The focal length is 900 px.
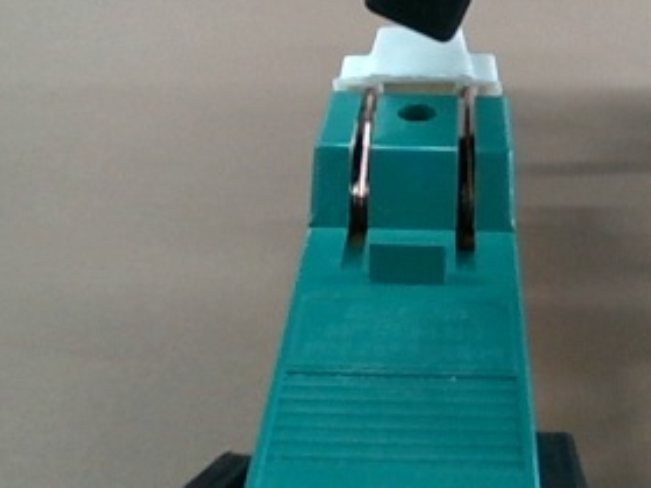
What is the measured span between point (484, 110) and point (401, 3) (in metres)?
0.03

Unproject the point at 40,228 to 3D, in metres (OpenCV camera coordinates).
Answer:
(-0.073, -0.005, 0.245)

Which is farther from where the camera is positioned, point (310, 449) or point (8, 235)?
point (8, 235)

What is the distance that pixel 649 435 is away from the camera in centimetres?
17.4

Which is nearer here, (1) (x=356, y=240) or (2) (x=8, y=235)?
(1) (x=356, y=240)

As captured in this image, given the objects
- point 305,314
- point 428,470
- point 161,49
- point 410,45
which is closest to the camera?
point 428,470

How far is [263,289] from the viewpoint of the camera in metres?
0.22

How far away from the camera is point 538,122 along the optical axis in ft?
0.94

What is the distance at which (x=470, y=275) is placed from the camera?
0.17m

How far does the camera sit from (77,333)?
0.21 meters

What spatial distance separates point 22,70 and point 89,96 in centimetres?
3.7

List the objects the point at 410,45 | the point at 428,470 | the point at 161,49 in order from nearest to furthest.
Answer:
the point at 428,470, the point at 410,45, the point at 161,49

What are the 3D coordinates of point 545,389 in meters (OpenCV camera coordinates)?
(0.046, 0.030, 0.186)

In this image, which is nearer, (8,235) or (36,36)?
(8,235)

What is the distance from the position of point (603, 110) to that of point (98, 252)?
165 mm

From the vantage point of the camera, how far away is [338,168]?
18.0 centimetres

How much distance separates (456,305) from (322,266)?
28 mm

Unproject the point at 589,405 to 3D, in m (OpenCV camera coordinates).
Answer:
(0.054, 0.033, 0.181)

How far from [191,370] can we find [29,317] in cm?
4.3

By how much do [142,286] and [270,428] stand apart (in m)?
0.09

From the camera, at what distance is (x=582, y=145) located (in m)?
0.27

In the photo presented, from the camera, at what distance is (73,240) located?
0.24 m

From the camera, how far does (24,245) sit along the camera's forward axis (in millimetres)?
240
